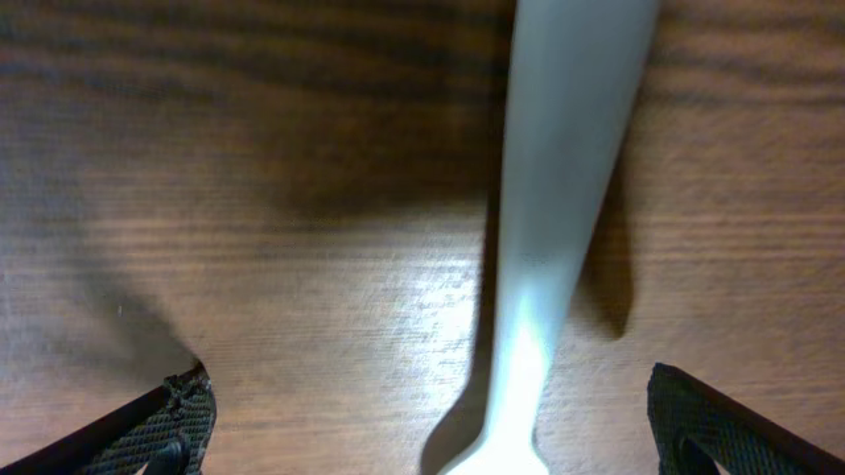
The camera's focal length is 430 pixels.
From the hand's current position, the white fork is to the right.
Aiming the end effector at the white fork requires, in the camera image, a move up.
